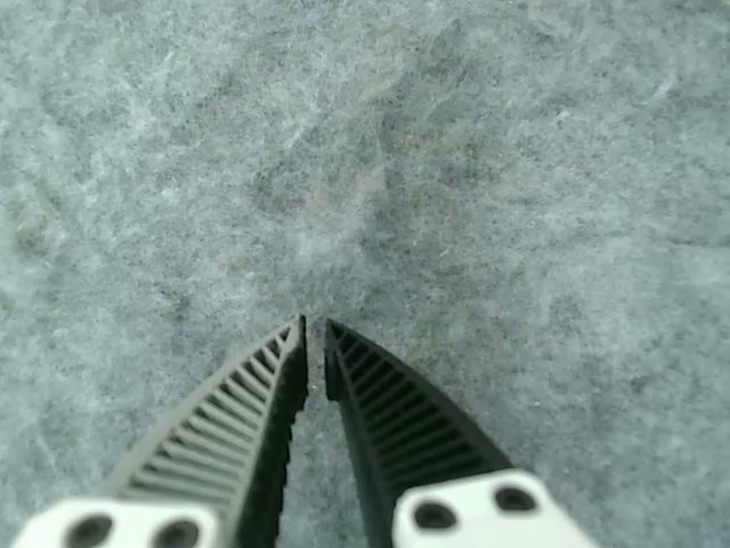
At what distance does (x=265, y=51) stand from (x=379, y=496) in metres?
0.132

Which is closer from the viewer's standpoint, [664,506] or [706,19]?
[664,506]

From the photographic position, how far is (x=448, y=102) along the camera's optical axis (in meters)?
0.154

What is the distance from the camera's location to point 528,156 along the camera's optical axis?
0.151 metres

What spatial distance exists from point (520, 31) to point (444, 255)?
7.5 cm

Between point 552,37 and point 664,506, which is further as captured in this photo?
point 552,37

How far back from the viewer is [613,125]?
0.153m

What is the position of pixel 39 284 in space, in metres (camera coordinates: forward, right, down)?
(0.143, -0.090, 0.002)

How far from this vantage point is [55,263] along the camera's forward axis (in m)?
0.144

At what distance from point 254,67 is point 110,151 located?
0.049 metres

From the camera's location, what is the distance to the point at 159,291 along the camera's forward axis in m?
0.143

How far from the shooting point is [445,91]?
155mm

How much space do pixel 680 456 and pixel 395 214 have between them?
0.325 feet

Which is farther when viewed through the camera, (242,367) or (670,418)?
(670,418)

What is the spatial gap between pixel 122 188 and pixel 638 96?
155 millimetres

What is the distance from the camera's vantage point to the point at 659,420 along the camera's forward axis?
0.449 ft

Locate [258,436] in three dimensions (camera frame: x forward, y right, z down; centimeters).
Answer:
(9.3, -1.9, 2.9)

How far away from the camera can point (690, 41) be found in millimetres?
160

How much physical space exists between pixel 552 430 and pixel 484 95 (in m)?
0.098

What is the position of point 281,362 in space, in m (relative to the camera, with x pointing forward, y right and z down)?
(0.113, -0.018, 0.019)

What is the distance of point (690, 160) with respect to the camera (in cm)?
15.1
